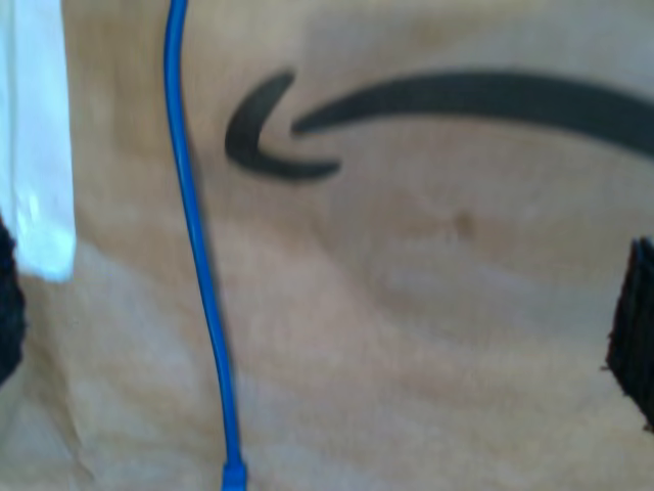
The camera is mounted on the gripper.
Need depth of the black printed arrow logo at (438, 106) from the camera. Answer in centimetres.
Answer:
26.8 centimetres
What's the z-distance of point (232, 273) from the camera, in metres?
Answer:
0.311 metres
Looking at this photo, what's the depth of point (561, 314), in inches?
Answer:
11.7 inches
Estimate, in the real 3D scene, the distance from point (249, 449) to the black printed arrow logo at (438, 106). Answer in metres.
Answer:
0.211 metres
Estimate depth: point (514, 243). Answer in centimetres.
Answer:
28.7 centimetres
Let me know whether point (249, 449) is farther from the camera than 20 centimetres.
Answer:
Yes
